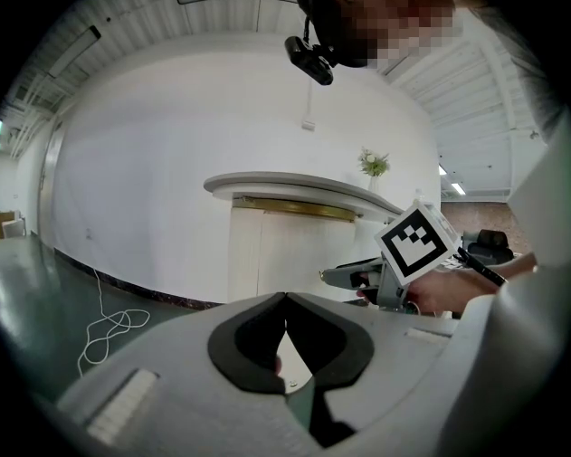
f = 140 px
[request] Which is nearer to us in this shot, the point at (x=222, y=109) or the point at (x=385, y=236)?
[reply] In the depth comparison of the point at (x=222, y=109) and the point at (x=385, y=236), the closer one is the point at (x=385, y=236).
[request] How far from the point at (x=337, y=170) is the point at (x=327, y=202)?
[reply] A straight line from the point at (x=327, y=202) to the point at (x=337, y=170) would be 77.8 cm long.
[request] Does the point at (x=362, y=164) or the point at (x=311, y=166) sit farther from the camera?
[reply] Between the point at (x=362, y=164) and the point at (x=311, y=166), the more distant from the lens is the point at (x=311, y=166).
